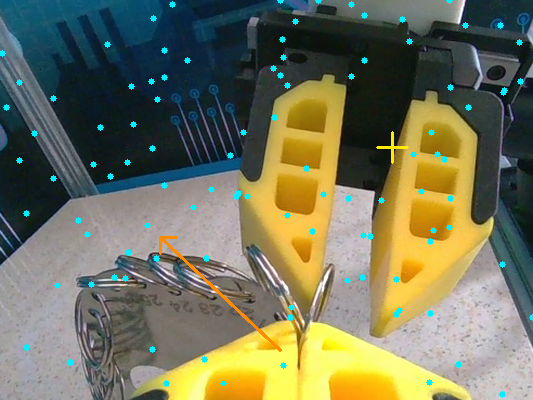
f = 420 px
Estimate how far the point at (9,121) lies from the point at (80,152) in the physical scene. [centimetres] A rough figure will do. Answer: 13 centimeters
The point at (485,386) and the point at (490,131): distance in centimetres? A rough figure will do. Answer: 25 centimeters
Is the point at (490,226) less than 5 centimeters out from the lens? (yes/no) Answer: No
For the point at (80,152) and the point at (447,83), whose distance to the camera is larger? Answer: The point at (80,152)
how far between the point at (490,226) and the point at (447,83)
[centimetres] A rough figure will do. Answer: 4 centimeters
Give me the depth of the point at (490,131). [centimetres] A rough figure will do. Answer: 11 centimeters
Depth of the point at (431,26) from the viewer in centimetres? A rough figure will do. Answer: 13 centimeters
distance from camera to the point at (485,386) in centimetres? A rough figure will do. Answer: 29 centimeters
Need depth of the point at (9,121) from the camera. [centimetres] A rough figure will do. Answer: 77 centimeters
